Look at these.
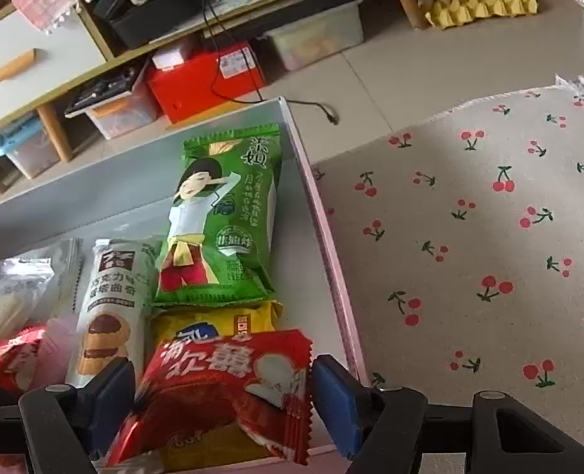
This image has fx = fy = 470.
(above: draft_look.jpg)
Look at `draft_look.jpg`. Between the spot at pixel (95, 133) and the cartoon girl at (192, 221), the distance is 99.7 cm.
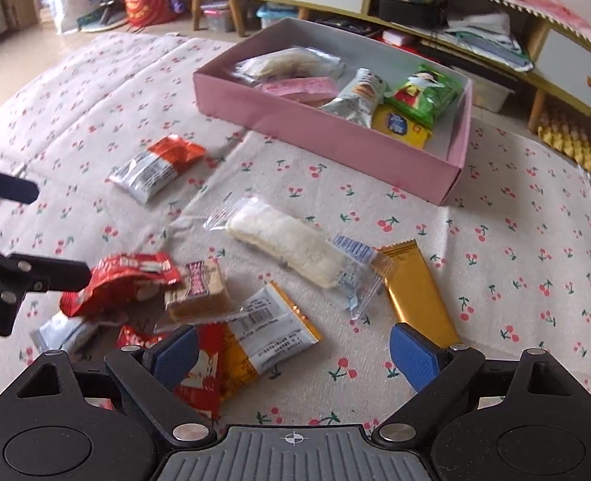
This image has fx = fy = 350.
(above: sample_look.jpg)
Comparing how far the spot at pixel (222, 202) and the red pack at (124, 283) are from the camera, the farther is the spot at pixel (222, 202).
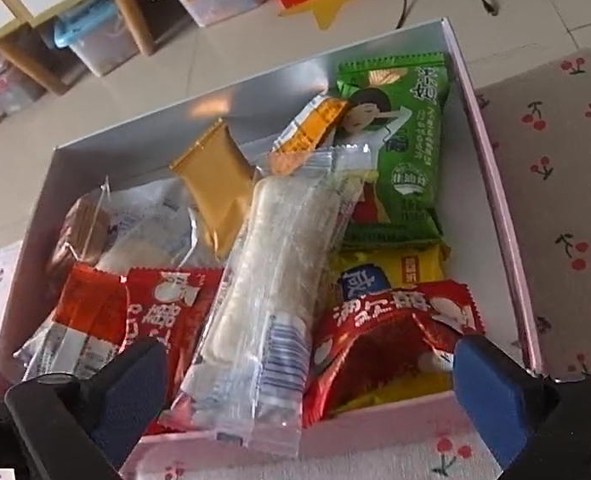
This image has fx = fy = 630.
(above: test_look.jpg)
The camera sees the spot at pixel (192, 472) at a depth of 26.9 cm.
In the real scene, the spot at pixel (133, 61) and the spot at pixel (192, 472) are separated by 103.2 cm, point to point.
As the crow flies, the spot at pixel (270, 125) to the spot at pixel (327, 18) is 67.9 cm.
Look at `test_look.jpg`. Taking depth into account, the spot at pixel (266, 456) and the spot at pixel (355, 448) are 3.7 cm apart.
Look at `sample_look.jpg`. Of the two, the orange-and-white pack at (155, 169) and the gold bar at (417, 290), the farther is the orange-and-white pack.
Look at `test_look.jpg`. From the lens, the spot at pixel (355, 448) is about 23.9 cm away.
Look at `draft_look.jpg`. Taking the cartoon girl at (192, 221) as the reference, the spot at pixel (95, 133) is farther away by 86.3 cm.
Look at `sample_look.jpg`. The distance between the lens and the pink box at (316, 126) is 28.0 cm.
